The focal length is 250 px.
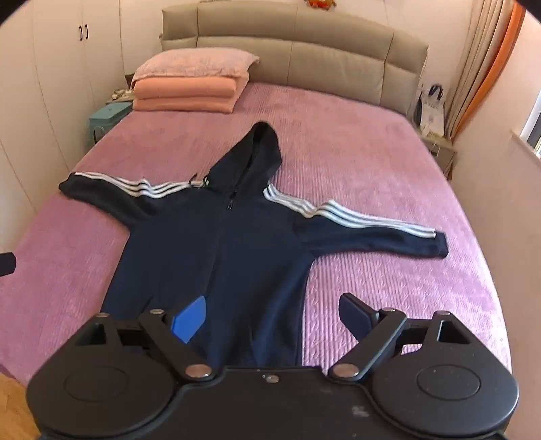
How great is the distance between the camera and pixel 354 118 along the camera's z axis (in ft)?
4.36

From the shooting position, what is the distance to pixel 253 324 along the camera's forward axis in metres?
0.52

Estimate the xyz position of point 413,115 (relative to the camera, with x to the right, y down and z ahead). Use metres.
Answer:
(1.106, -0.960, 1.606)

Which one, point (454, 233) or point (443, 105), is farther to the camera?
point (443, 105)

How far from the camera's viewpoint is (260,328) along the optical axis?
514mm

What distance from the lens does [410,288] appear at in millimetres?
623

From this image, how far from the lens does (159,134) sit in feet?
3.29

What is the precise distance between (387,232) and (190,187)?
633 millimetres

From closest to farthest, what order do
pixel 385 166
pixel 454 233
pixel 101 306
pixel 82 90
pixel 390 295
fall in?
pixel 101 306, pixel 390 295, pixel 454 233, pixel 385 166, pixel 82 90

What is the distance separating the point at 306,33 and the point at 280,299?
5.547ft

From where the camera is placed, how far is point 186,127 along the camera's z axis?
106.1cm

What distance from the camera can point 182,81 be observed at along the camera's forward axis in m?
1.09

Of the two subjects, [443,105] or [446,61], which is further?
[443,105]

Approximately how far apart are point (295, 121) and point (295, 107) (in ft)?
0.63

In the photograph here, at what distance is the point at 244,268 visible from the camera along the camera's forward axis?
613 mm

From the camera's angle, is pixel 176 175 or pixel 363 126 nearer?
pixel 176 175

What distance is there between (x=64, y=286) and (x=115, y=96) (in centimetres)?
186.5

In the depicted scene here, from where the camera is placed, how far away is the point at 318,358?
19.26 inches

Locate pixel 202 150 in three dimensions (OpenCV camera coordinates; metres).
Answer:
(-0.281, -0.345, 0.938)

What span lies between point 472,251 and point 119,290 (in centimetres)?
116.1

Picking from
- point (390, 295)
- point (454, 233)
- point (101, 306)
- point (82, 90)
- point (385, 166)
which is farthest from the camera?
point (82, 90)

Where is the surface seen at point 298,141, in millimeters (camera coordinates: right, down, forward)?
(111, -420, 1050)

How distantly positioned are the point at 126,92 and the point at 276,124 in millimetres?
1524
